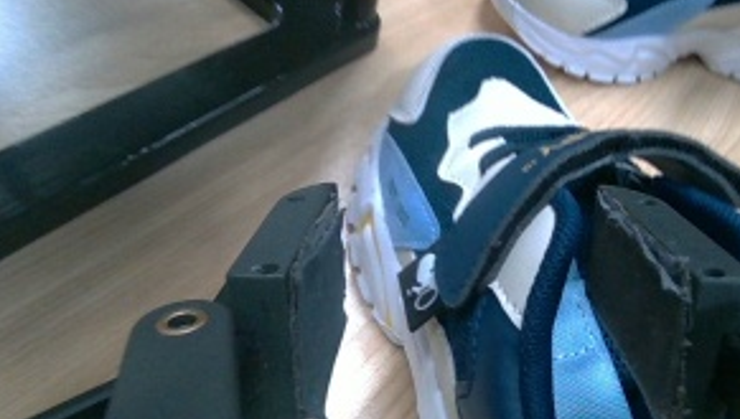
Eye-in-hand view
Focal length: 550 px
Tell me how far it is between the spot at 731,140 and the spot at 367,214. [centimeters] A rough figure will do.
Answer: Just about 22 centimeters.
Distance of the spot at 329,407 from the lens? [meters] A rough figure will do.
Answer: I'd estimate 0.17 meters.
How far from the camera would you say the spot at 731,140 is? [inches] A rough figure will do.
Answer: Looks like 11 inches.
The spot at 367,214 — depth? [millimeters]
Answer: Somewhere near 190 millimeters.
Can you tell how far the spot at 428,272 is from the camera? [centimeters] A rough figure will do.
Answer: I'd estimate 13 centimeters.
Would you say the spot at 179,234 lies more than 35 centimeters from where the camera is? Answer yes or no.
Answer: no
